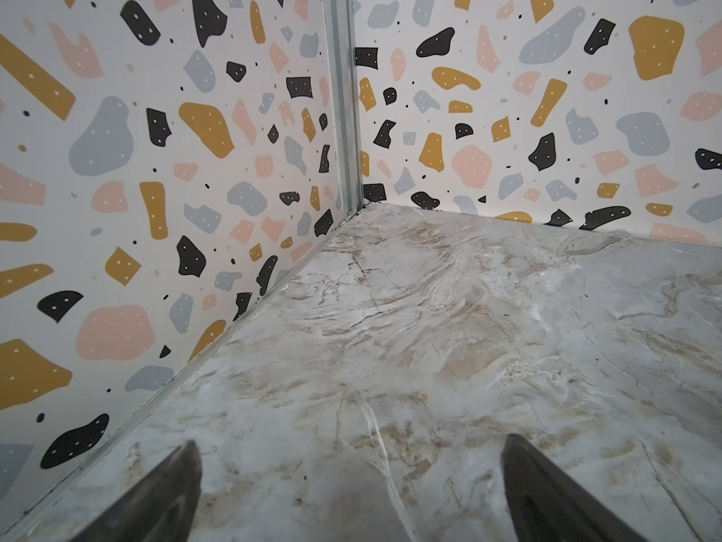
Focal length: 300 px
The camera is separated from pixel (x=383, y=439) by 8.2 in.
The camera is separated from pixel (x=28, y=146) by 8.0 in.
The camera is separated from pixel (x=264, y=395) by 9.5 in.
